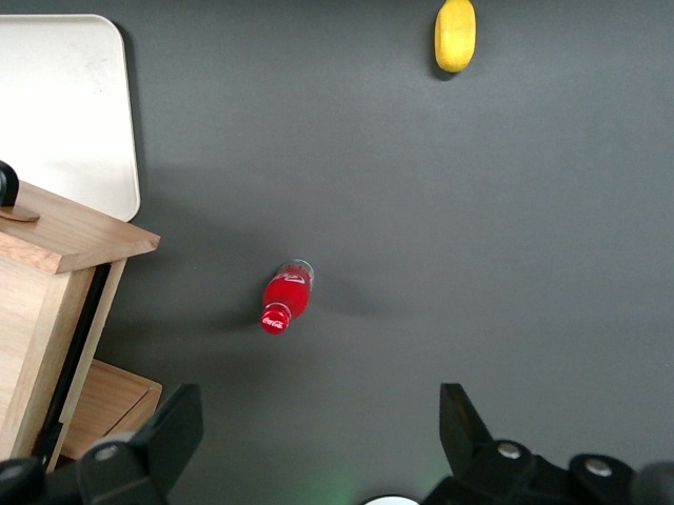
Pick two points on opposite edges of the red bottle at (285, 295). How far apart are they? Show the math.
Physical span ≈ 5.4 cm
Opposite edges: (266, 286), (306, 306)
Span in pixels = sqrt((306 - 266)^2 + (306 - 286)^2) = 45 px
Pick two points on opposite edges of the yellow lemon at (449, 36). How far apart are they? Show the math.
Physical span ≈ 4.6 cm
Opposite edges: (435, 36), (475, 36)
Span in pixels = 475 - 435 = 40 px
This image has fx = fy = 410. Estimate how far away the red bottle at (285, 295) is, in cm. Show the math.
Distance = focal length * physical span / span in pixels = 410 * 5.4 / 45 = 49.2 cm
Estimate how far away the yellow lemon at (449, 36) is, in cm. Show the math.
Distance = focal length * physical span / span in pixels = 410 * 4.6 / 40 = 47.1 cm
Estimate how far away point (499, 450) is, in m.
0.095
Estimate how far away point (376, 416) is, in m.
0.632
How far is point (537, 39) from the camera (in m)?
0.524
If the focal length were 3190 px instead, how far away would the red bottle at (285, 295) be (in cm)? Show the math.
Distance = focal length * physical span / span in pixels = 3190 * 5.4 / 45 = 382.8 cm
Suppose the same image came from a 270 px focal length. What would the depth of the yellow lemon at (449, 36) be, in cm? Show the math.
Distance = focal length * physical span / span in pixels = 270 * 4.6 / 40 = 31.1 cm
